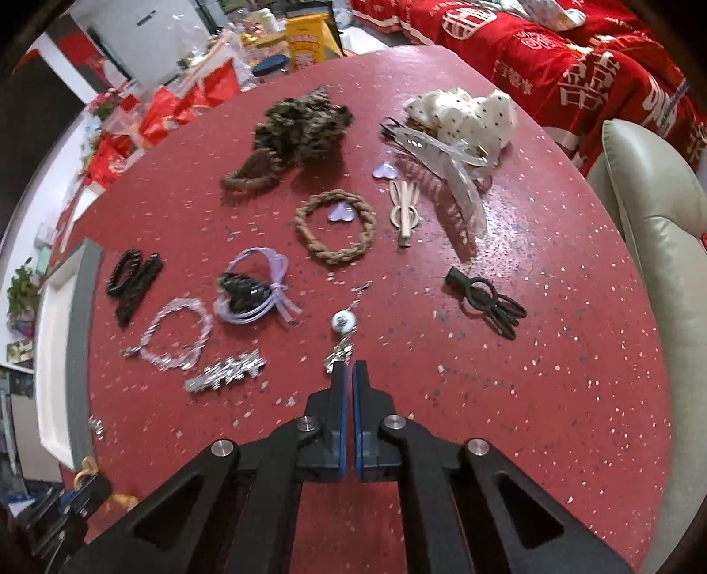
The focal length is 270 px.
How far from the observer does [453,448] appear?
0.067m

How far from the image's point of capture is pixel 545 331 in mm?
131

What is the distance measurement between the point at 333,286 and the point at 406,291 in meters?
0.044

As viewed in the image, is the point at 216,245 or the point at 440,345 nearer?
the point at 440,345

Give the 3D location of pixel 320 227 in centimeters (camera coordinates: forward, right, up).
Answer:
(18.2, -1.8, 5.1)

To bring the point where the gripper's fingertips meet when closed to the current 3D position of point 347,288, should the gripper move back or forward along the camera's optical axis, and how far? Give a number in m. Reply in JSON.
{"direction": "forward", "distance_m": 0.035}

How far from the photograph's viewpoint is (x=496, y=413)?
125 mm

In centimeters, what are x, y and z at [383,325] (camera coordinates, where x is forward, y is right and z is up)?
(15.4, 2.1, -1.4)

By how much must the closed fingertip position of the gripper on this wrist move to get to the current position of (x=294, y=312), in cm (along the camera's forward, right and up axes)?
(3.8, -3.3, 3.0)

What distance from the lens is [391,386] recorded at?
0.142 meters

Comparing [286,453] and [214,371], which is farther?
[214,371]

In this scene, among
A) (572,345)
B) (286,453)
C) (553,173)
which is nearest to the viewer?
(286,453)

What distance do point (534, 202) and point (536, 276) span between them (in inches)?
2.46

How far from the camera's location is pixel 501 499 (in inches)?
1.66

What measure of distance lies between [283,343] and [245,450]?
0.097 meters

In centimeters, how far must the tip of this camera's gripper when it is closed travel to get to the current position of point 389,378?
2.8

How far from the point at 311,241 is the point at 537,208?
0.546 ft

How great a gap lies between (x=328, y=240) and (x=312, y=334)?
2.46 inches

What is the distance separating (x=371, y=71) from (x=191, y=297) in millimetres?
323

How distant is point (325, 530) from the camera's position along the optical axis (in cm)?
12.1

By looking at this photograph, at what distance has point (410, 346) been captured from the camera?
147mm

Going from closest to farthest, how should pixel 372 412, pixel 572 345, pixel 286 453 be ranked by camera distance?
pixel 286 453 < pixel 372 412 < pixel 572 345

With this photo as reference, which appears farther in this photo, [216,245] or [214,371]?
[216,245]

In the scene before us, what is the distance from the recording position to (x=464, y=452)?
6.2 cm

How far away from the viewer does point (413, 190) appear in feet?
0.576

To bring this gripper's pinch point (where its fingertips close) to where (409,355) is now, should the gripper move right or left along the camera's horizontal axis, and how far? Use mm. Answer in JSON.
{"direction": "right", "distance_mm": 34}

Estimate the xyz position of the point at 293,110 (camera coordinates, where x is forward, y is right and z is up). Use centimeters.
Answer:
(17.8, -4.3, 15.5)
